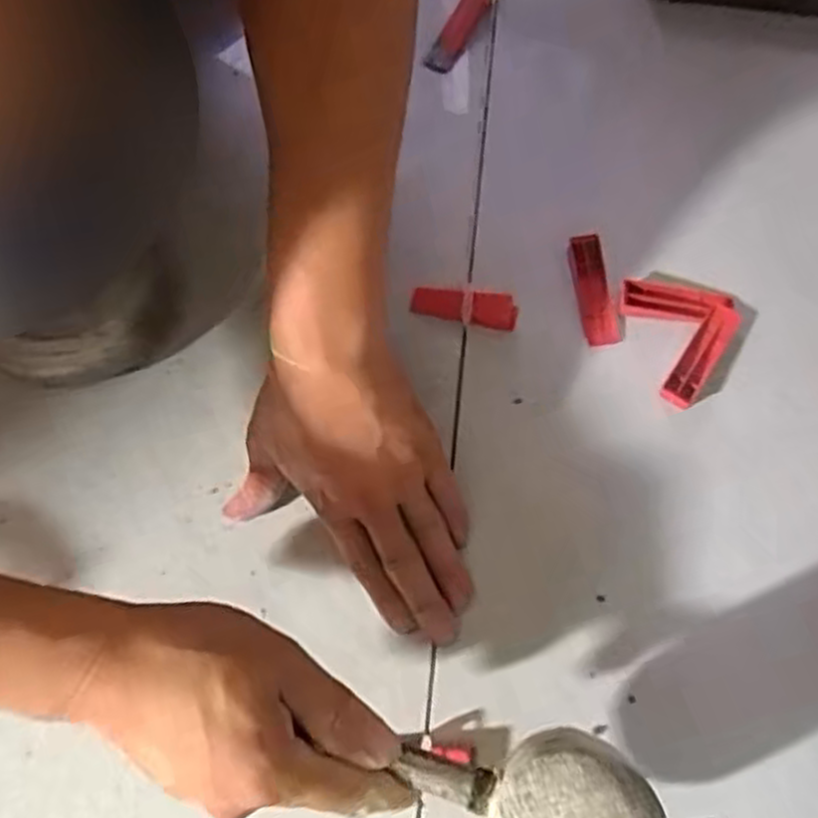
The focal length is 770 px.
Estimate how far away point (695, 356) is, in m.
0.484
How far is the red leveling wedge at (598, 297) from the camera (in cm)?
50.4
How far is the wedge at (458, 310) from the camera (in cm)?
50.4
